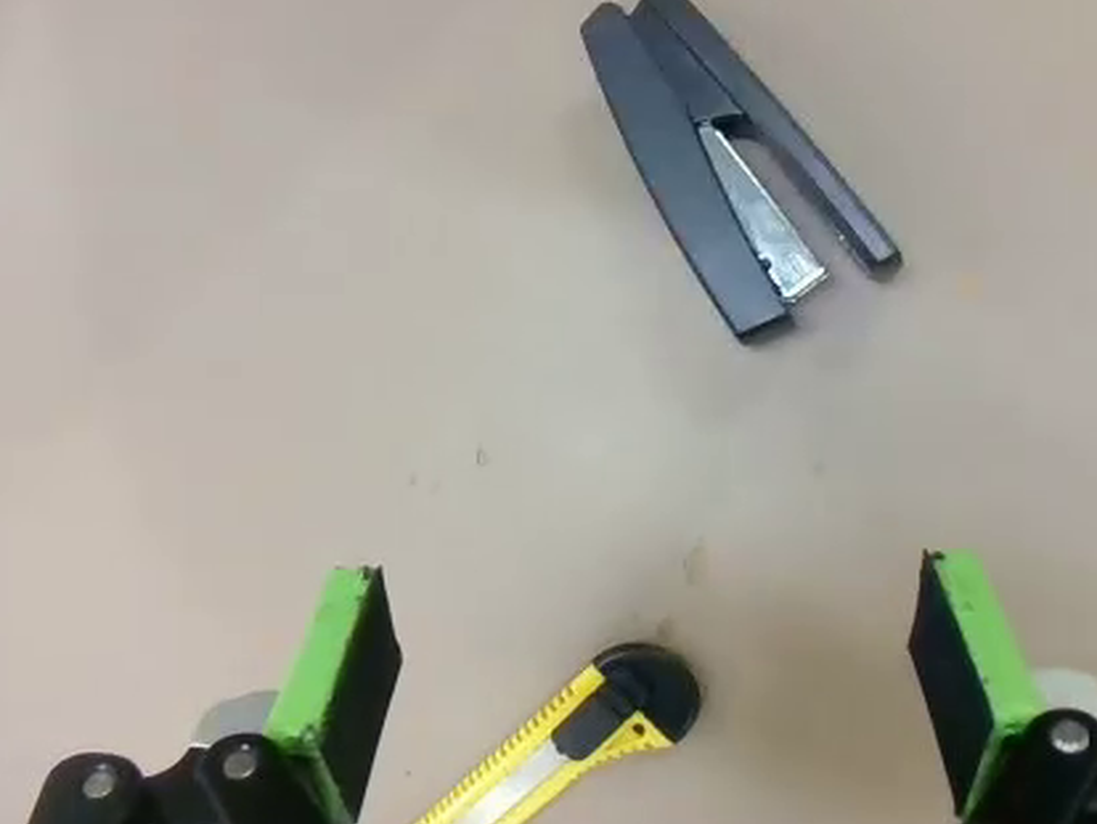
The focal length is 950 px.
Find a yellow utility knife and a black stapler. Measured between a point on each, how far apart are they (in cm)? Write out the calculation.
Yellow utility knife: pixel (634, 700), depth ≈ 28.1 cm
Black stapler: pixel (687, 96), depth ≈ 28.2 cm
Gap across the image ≈ 18.7 cm
Depth gap = 28.2 − 28.1 = 0.1 cm
Total distance = √(gap across the image² + depth gap²) = √(18.7² + 0.1²) = 18.7 cm
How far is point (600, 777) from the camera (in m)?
0.291
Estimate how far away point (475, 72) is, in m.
0.329
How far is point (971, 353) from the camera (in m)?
0.282
